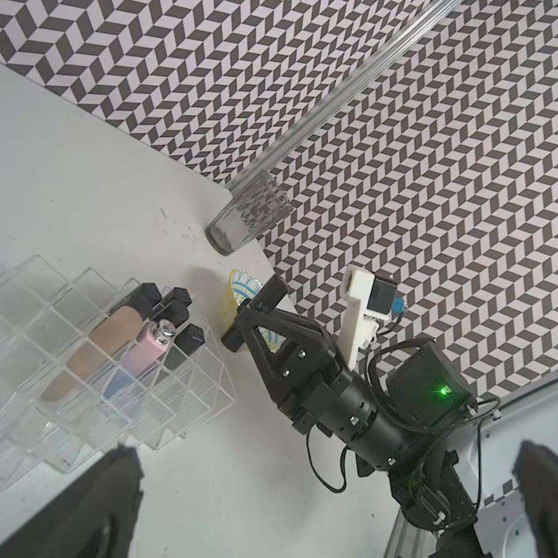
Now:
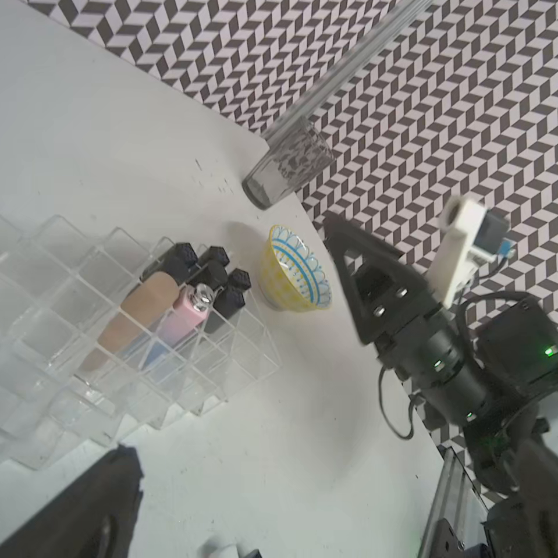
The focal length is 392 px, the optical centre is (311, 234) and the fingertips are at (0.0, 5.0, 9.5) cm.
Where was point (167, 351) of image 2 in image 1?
[130, 380]
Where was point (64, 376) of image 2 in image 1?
[29, 402]
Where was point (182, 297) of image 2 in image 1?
[146, 331]
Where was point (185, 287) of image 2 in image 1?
[148, 323]
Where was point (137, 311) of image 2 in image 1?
[103, 341]
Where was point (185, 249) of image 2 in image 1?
[151, 288]
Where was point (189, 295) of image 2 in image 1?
[152, 329]
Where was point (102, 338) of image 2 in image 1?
[70, 364]
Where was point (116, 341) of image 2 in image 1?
[81, 369]
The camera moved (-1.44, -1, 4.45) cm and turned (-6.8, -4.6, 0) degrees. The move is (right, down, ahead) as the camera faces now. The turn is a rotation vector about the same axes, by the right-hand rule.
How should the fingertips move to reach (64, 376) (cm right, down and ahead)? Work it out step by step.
Match in image 1: (29, 402)
Lens distortion: small
With the camera's turn undone = (29, 402) rotated by (6.8, 4.6, 0) degrees = (84, 342)
Disparity in y = 342 − 376 = -34 px
Pixels from centre = 342 − 234 = 108 px
Depth = (focal length × move down − pixels from centre × move ahead) / disparity = (392 × (-1) − 108 × 4.45) / (-34) = (-392 − 480.6) / (-34) = -872.6 / (-34) = 25.7 cm
Right of the camera ≈ -16.3 cm
Down from the camera ≈ 8.7 cm
From the fingertips = (right, down, depth) − fingertips = (-16.3, 8.7, 25.7) − (0.0, 5.0, 9.5) = (-16.3, 3.7, 16.2) cm
Would the fingertips close on that exact spot? no
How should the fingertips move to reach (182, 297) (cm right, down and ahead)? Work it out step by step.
Match in image 1: (146, 331)
Lens distortion: small, but non-square pixels can throw off triangulation
Depth ≈ 27.4 cm
Right of the camera ≈ -9.0 cm
Down from the camera ≈ 4.2 cm
From the fingertips = (right, down, depth) − fingertips = (-9.0, 4.2, 27.4) − (0.0, 5.0, 9.5) = (-9.0, -0.8, 17.9) cm
Would the fingertips close on that exact spot? no
